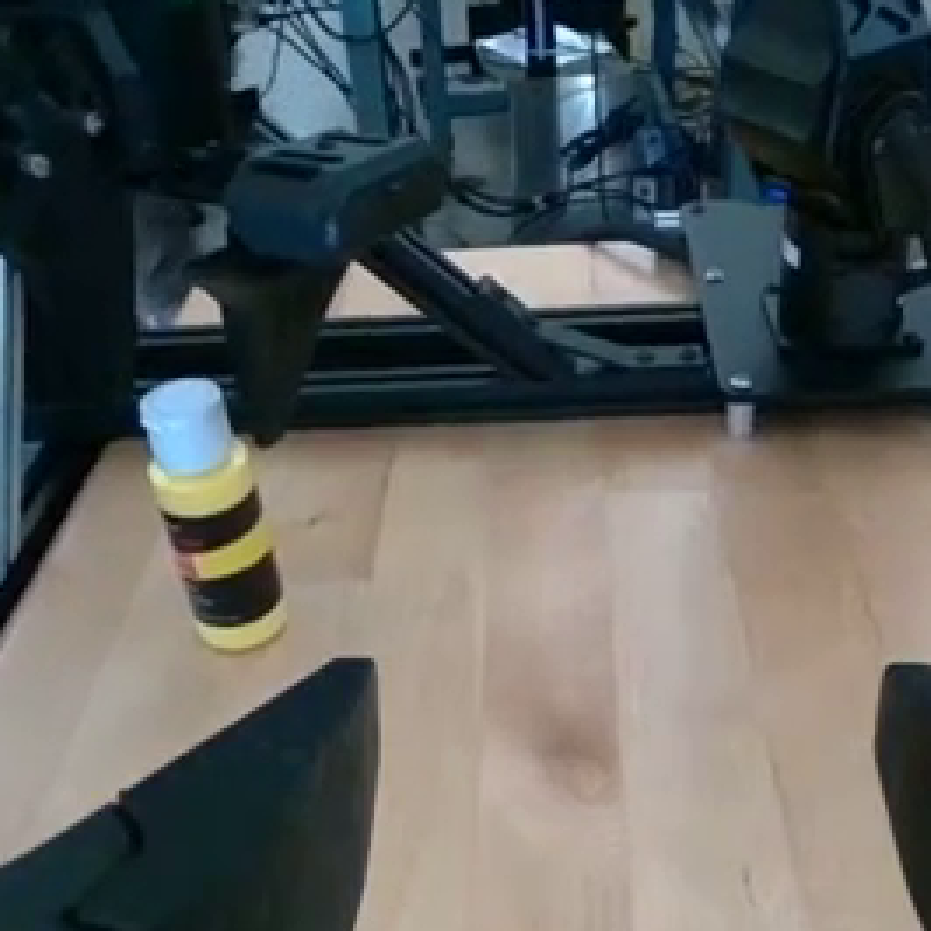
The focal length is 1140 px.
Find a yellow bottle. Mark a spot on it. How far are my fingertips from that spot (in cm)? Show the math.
Where the fingertips would meet: at (644, 711), depth ≈ 10.9 cm
Yellow bottle: at (201, 456), depth ≈ 37.3 cm
Forward = object depth − fingertip depth = 37.3 − 10.9 = 26.4 cm
Right of the fingertips ≈ -12.0 cm
Down from the fingertips ≈ -3.8 cm
Distance = √(forward² + right² + down²) = √(26.4² + (-12.0)² + (-3.8)²) = 29.2 cm
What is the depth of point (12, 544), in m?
0.468
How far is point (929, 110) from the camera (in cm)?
44.5
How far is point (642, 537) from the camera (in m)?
0.460
